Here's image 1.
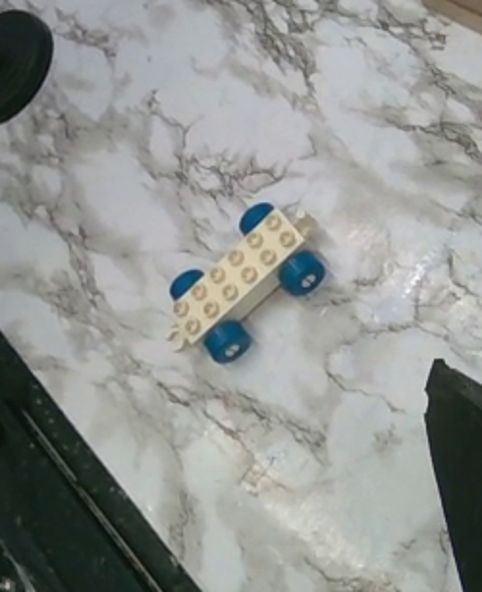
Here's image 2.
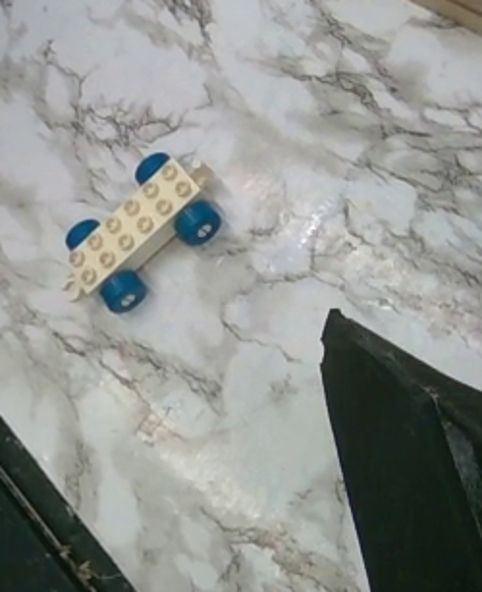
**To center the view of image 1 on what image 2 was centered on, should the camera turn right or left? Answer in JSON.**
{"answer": "right"}

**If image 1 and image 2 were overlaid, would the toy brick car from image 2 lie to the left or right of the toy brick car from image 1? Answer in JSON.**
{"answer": "left"}

